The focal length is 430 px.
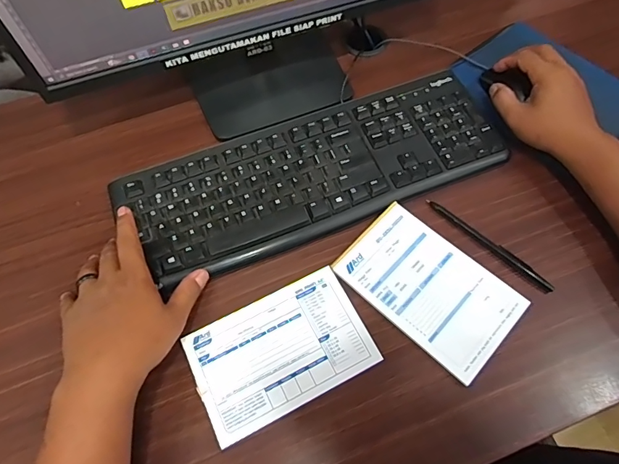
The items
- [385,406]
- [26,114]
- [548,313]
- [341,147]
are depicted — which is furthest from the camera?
[26,114]

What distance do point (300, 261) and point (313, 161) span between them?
118mm

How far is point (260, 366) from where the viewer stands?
403mm

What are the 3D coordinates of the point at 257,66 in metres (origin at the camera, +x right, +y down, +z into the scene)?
(-0.069, -0.221, 0.571)

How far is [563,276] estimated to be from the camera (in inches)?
17.18

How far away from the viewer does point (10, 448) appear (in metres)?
0.380

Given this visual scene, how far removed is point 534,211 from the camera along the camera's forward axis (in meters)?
0.478

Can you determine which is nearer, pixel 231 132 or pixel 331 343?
pixel 331 343

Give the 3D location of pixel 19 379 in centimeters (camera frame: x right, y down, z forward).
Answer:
(-27.8, 14.1, 41.0)

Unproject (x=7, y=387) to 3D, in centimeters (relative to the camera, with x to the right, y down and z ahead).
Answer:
(-28.6, 14.7, 40.5)

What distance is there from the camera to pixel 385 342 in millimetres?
409

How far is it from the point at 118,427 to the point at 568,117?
507 mm

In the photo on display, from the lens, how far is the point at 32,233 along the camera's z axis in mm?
484

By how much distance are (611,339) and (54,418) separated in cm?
48.8

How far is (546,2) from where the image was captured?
0.713 m

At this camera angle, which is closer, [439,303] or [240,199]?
[439,303]

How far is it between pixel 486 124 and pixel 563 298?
212mm

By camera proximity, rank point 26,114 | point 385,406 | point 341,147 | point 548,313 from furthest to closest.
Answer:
point 26,114 → point 341,147 → point 548,313 → point 385,406

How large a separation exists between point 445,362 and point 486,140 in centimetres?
26.3

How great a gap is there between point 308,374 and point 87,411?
0.182 m

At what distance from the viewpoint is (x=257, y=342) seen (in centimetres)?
41.3

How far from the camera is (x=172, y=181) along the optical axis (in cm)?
48.1

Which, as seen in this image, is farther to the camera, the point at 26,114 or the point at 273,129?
the point at 26,114
